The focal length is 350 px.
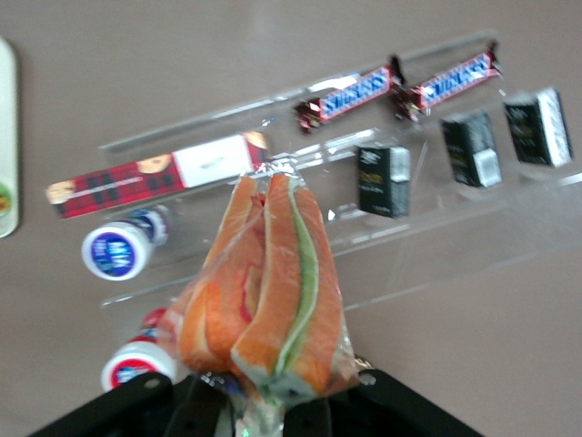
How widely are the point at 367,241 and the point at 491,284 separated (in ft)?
0.684

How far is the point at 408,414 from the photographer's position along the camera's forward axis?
0.087m

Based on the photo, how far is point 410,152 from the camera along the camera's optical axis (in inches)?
18.91

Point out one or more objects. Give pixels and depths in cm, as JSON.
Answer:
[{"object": "sandwich", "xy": [269, 292], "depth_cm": 10.9}]

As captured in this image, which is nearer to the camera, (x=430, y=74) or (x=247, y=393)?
(x=247, y=393)

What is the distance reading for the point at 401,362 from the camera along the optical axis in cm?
56.2

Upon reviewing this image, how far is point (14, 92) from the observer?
444mm

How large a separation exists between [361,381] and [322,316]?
0.022m

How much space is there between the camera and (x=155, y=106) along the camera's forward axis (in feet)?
1.504

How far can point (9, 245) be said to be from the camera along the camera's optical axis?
0.496m

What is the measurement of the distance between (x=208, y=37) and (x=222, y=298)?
16.80 inches

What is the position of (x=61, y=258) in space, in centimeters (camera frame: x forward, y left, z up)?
(50.3, 33.9, -5.7)

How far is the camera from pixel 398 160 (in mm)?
346

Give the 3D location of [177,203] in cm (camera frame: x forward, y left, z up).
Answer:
(48.5, 16.3, 2.2)

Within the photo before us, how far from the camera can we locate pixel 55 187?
37.0cm

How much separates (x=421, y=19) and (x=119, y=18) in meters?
0.381

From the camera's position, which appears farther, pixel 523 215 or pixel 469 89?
pixel 523 215

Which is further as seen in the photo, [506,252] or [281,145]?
[506,252]
